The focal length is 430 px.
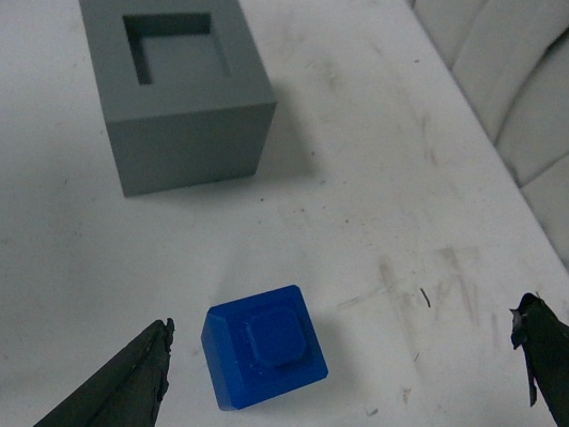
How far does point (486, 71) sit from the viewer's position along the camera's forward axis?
1.153ft

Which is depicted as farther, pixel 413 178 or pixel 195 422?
pixel 413 178

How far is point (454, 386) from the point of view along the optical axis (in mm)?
271

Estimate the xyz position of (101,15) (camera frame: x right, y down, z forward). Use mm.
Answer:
(-99, -107, 234)

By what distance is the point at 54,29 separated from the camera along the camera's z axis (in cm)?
32.3

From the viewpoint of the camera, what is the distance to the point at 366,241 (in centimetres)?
30.5

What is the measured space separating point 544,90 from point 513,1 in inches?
2.60

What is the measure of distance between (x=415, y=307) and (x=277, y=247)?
0.342ft

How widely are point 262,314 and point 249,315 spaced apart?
11mm

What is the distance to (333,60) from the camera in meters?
0.379

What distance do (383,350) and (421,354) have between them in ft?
0.090

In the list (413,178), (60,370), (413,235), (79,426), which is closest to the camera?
(79,426)

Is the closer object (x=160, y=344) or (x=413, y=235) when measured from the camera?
(x=160, y=344)

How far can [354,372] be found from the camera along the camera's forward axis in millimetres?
261

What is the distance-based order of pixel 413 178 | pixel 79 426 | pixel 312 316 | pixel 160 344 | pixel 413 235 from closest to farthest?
pixel 79 426
pixel 160 344
pixel 312 316
pixel 413 235
pixel 413 178

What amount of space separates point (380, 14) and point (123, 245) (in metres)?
0.331

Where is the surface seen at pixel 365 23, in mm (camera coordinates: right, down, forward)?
(78, -183, 412)

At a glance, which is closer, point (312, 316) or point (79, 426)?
point (79, 426)

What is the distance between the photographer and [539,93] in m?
0.308

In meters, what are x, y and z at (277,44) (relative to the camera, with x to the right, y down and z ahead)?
(-0.006, -0.146, 0.372)

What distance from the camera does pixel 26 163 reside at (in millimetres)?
272

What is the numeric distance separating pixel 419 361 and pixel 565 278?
153 mm

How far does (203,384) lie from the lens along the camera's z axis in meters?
0.239
